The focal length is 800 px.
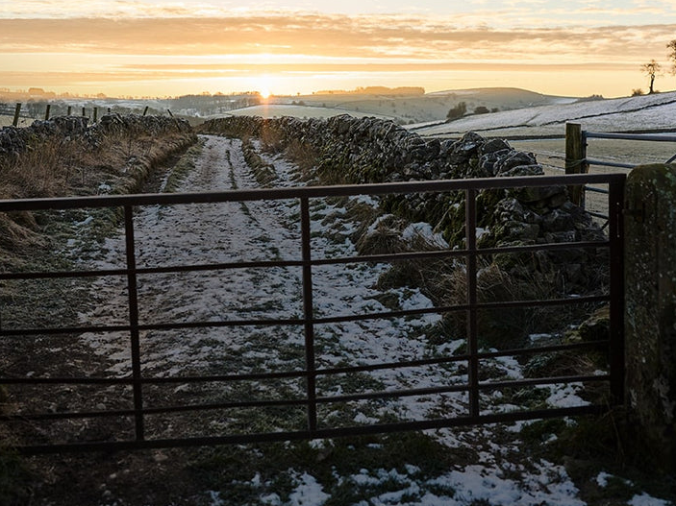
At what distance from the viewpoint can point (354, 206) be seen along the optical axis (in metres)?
11.6

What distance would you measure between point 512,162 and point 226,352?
3.84 m

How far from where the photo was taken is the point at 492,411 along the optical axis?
5083 mm

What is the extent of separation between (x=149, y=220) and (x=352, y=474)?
897 cm

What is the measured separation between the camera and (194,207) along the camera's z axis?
13795mm

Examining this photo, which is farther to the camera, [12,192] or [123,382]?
[12,192]

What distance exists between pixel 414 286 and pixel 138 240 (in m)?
4.56

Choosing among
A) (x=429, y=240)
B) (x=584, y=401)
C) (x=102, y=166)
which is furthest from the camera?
(x=102, y=166)

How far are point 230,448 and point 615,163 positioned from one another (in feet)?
18.6

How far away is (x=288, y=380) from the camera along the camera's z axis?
18.3 feet

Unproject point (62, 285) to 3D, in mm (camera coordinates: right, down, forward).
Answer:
(-2808, 332, 8031)

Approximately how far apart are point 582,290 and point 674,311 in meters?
3.09

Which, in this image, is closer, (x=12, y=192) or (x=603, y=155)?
(x=12, y=192)

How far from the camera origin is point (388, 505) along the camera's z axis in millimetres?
3906

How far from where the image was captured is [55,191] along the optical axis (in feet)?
42.5

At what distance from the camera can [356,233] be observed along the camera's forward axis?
10.3m

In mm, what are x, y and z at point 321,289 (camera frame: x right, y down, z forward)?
(-168, 361, 7975)

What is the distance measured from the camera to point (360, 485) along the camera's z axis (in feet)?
13.4

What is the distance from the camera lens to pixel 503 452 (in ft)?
14.8

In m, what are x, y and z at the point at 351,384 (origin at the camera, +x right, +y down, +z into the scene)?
(0.09, 0.89, 5.45)

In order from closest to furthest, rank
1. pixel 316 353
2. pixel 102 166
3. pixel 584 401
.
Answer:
pixel 584 401 < pixel 316 353 < pixel 102 166

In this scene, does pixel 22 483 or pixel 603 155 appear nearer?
pixel 22 483

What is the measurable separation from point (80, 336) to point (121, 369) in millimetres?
975
